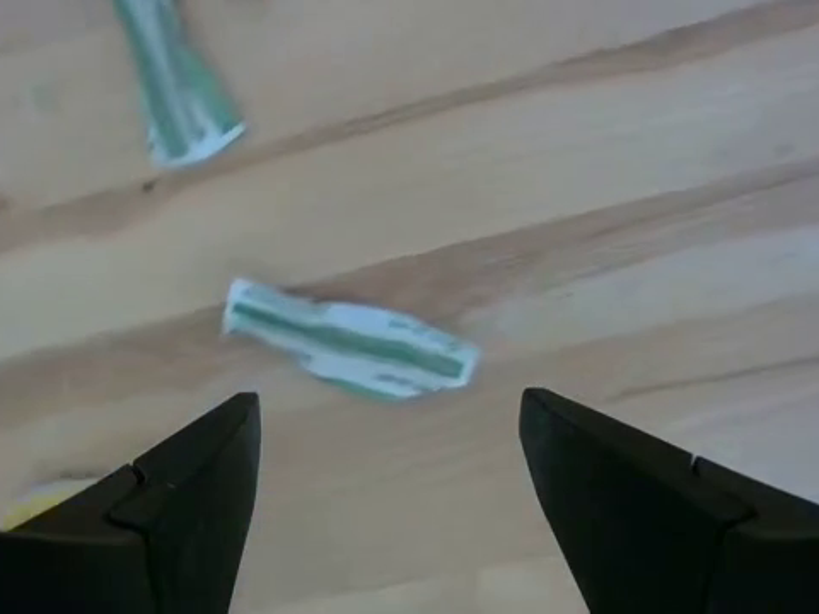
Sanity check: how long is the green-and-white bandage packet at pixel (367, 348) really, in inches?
3.6in.
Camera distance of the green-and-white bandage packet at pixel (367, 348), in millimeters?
The camera is 194mm from the green-and-white bandage packet at pixel (367, 348).
